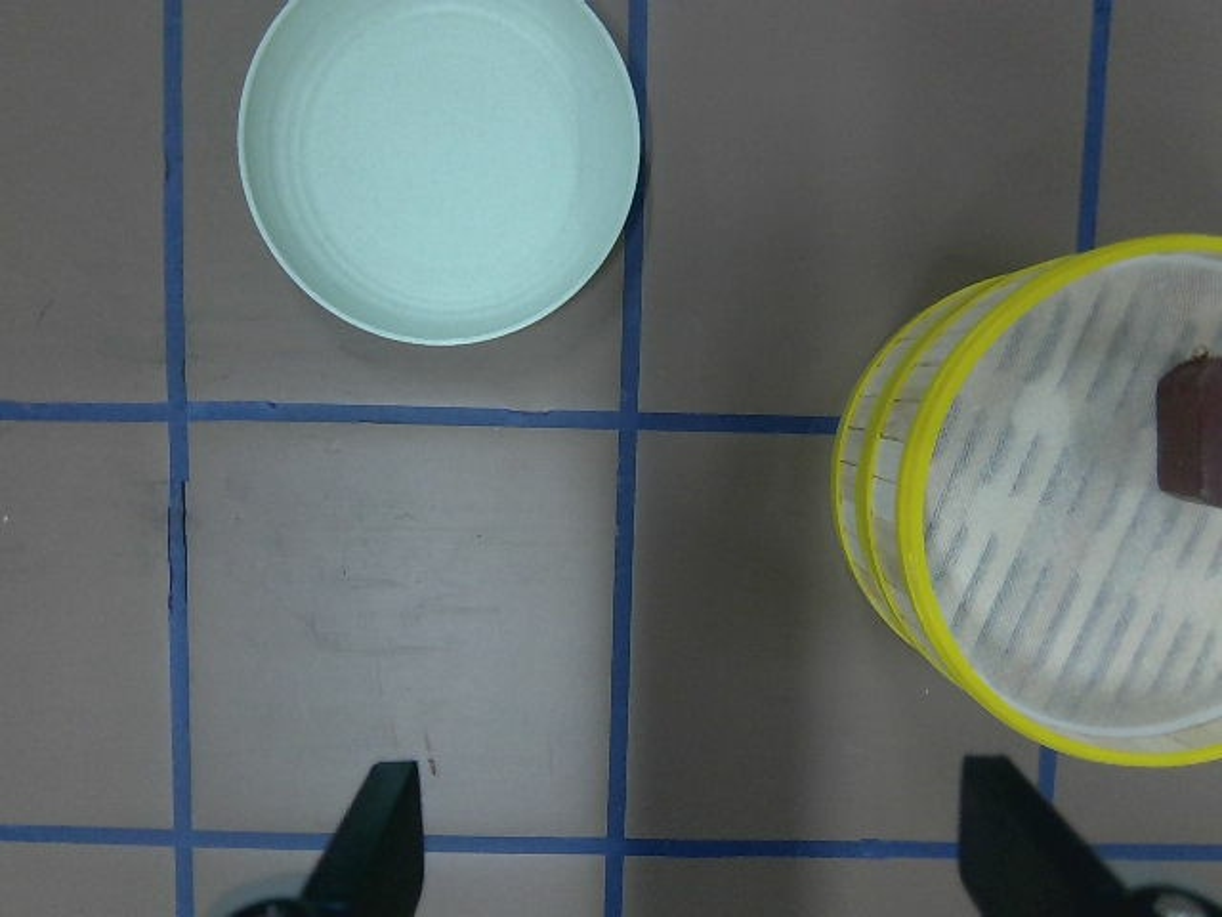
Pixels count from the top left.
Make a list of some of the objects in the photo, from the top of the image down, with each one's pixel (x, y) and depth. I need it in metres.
1. light green plate: [424, 170]; 0.463 m
2. yellow rimmed mesh basket: [997, 501]; 0.396 m

